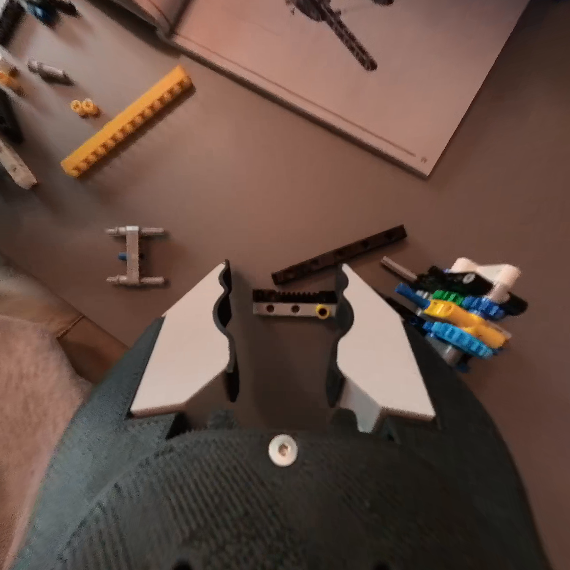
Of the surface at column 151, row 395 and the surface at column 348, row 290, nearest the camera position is the surface at column 151, row 395.
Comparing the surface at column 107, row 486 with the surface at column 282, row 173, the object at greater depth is the surface at column 282, row 173.
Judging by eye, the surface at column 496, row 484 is 4.8 cm from the camera.
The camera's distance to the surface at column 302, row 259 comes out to 15.6 cm.
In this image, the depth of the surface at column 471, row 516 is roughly 4.1 cm.
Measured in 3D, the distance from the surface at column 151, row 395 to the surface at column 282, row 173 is 14.2 cm.
